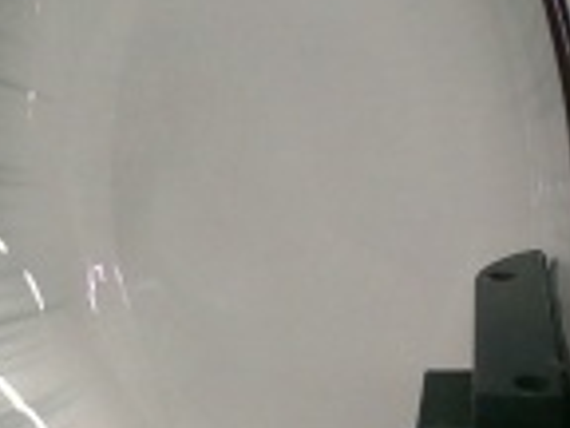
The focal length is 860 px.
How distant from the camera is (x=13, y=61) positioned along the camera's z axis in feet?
0.659

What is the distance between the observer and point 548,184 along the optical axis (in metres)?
0.108

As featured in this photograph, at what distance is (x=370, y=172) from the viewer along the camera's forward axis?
14.3 cm

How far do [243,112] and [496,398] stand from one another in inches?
4.21

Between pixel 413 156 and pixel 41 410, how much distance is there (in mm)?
112

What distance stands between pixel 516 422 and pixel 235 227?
0.357 feet

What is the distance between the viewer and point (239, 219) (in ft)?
0.575

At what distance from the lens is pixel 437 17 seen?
118mm

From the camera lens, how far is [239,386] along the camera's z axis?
177mm

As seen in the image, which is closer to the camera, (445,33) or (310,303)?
(445,33)

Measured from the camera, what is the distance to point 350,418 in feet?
0.513

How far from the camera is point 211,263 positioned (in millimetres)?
182

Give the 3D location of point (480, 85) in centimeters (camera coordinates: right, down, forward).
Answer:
(2.6, -1.7, 11.5)

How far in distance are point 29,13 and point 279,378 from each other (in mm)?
90

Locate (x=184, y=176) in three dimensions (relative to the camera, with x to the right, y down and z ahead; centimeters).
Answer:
(-1.9, -0.7, 18.5)

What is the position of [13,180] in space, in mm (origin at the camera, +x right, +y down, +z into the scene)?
(-56, -6, 207)

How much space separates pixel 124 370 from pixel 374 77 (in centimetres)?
9.4

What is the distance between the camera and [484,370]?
0.077 m

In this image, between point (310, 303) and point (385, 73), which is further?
point (310, 303)

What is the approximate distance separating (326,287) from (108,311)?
6.1 cm
